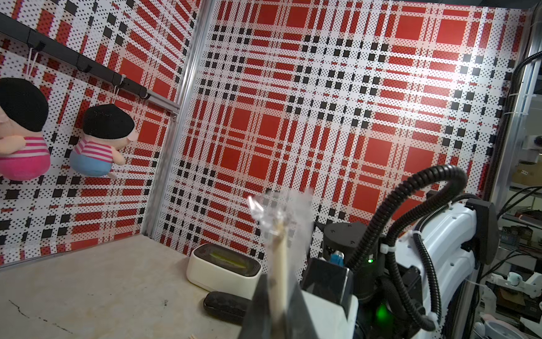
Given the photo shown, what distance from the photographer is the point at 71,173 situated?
556mm

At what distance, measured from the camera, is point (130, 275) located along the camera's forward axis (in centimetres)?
52.7

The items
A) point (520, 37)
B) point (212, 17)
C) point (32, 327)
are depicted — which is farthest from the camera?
point (212, 17)

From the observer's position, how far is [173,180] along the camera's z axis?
2.670ft

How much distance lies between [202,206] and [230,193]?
0.12 m

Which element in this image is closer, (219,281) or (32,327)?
(32,327)

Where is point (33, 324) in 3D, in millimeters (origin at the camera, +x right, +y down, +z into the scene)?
(-390, 238, 357)

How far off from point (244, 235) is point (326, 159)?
1.219 feet

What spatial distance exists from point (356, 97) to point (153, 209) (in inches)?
31.87

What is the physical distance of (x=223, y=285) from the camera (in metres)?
0.53

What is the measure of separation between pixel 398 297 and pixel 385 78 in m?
0.61

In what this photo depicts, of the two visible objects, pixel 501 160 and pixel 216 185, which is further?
pixel 216 185

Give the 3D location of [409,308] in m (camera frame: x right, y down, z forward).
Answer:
(0.143, 0.134, 0.215)

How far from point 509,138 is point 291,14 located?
2.382 ft

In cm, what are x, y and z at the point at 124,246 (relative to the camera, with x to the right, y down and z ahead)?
(-43.9, 21.6, 63.9)

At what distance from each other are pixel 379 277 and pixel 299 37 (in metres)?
0.73

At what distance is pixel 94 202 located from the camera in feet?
2.05

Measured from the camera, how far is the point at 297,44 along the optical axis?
28.30 inches

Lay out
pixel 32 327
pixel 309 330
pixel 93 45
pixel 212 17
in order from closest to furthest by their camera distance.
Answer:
pixel 309 330, pixel 32 327, pixel 93 45, pixel 212 17

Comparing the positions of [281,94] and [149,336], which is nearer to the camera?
[149,336]

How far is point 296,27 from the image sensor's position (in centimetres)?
72.4

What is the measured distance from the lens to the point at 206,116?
793 mm

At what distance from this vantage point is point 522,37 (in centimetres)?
55.0
